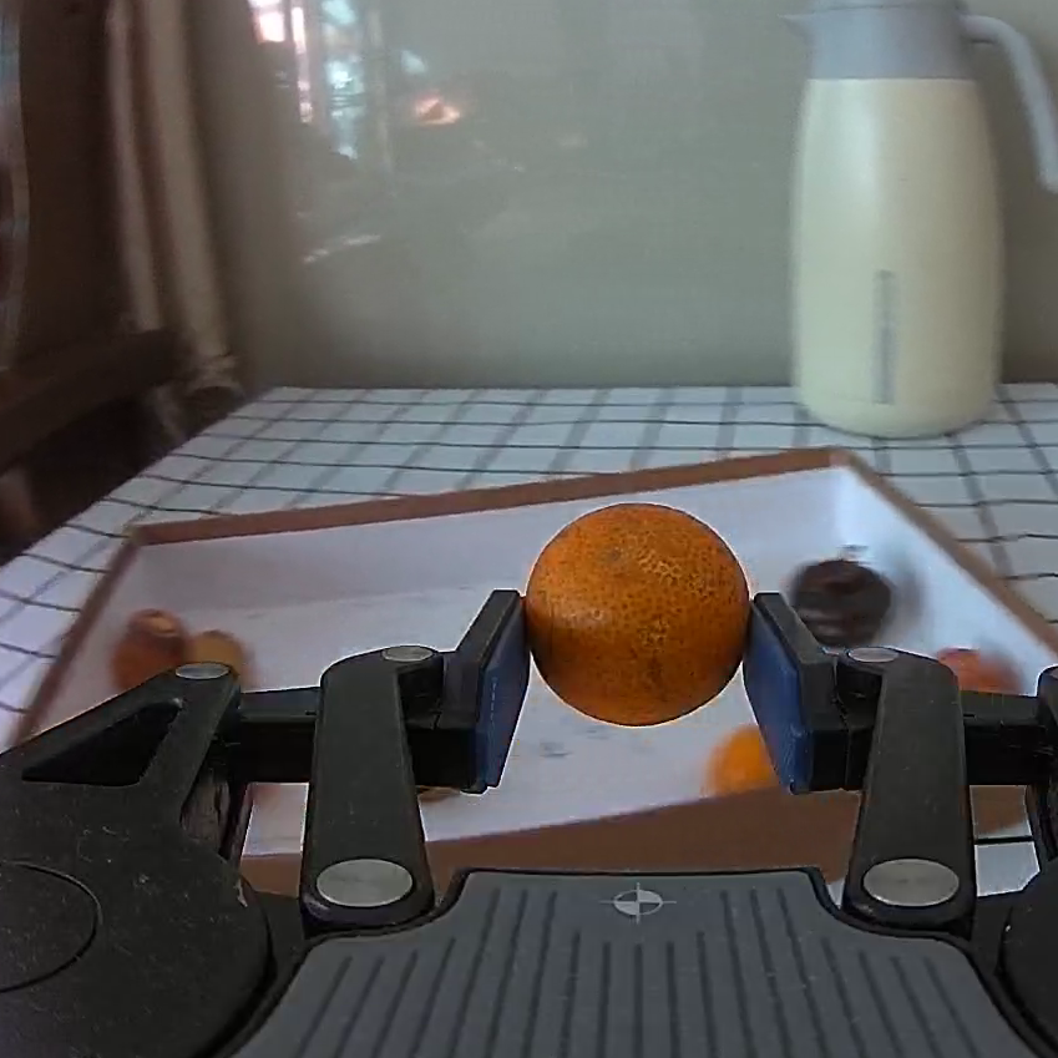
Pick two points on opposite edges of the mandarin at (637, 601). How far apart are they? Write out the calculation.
Actual span ≈ 3.6 cm
Endpoints: (637, 504), (637, 725)
Span in the image = 725 - 504 = 221 px
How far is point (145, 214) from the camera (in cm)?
69.7
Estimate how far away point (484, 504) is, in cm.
40.5
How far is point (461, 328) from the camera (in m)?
0.740
